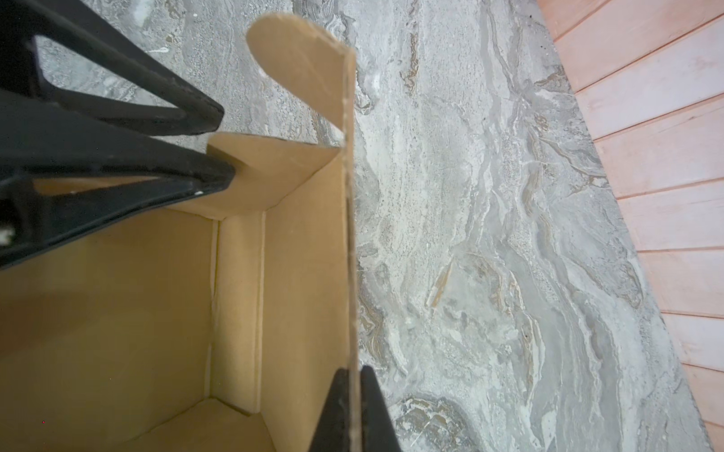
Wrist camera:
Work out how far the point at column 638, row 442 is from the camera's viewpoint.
0.361 meters
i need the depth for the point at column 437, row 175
0.327 meters
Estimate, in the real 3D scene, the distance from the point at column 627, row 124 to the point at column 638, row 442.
0.353 meters
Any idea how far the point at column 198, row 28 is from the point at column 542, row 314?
0.448 meters
